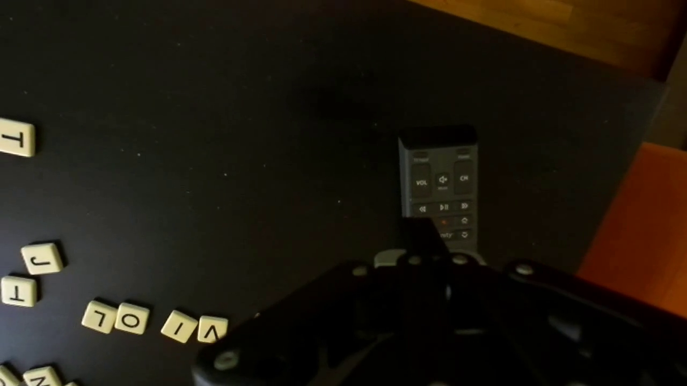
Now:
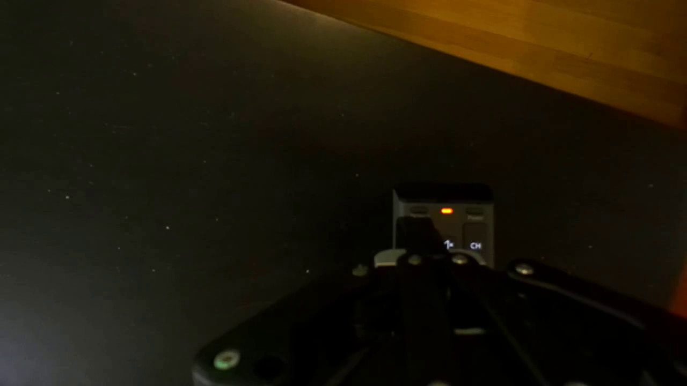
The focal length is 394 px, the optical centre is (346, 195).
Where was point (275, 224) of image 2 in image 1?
[310, 167]
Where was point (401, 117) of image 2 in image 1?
[410, 74]
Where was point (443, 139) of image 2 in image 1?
[444, 91]
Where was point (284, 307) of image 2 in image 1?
on the gripper
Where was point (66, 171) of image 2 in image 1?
[134, 133]
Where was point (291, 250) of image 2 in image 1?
[324, 186]
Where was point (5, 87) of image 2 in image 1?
[66, 63]
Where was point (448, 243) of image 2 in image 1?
[443, 178]
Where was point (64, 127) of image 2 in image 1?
[126, 96]
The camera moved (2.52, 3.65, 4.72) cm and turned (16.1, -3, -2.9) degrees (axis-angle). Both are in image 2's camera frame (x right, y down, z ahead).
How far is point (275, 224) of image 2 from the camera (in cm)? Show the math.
Match in image 1: (310, 167)
Lens distortion: small
Without the rotation = (310, 167) rotated by (-16.1, 3, 2.9) degrees = (329, 278)
Disparity in x = 329 - 275 = 54 px
Pixels from centre = 329 - 346 = -17 px
Depth = (focal length × move right - pixels from centre × move ahead) / disparity = (394 × 2.52 - (-17) × 4.72) / 54 = (992.88 - (-80.24)) / 54 = 1073.12 / 54 = 19.9 cm
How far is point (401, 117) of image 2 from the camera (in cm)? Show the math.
Match in image 1: (410, 74)
Lens distortion: small
Without the rotation = (410, 74) rotated by (-16.1, 3, 2.9) degrees = (431, 191)
Disparity in y = 191 - 117 = 74 px
Pixels from centre = 191 - 195 = -4 px
Depth = (focal length × move down - pixels from centre × move ahead) / disparity = (394 × 3.65 - (-4) × 4.72) / 74 = (1438.1 - (-18.88)) / 74 = 1456.98 / 74 = 19.7 cm
